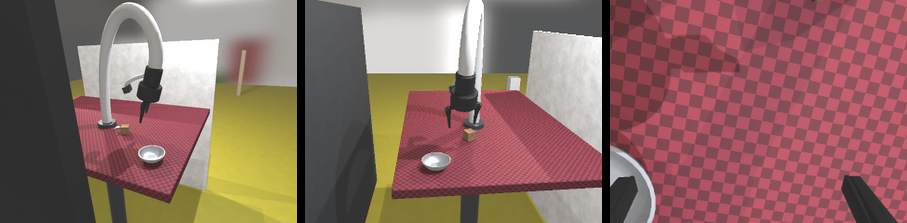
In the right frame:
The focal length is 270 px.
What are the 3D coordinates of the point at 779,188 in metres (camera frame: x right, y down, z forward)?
(0.018, 0.065, 0.225)

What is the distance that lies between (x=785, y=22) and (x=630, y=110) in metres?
0.13

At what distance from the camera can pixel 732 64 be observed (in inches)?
7.88

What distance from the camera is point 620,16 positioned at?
18.4 cm

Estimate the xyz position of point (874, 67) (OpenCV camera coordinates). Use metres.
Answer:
(0.090, -0.034, 0.215)

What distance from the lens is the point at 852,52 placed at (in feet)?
0.69

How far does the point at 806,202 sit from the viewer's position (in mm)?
231

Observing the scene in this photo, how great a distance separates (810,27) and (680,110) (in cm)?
11.4

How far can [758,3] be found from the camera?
0.20 m

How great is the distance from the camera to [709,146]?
0.689ft

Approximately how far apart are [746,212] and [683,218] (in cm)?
5.3

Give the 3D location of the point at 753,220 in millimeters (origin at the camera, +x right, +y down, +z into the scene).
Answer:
(-5, 96, 228)

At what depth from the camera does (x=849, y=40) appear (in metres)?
0.21

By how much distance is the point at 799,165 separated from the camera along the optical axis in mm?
224

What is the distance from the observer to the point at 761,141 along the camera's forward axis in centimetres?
21.5
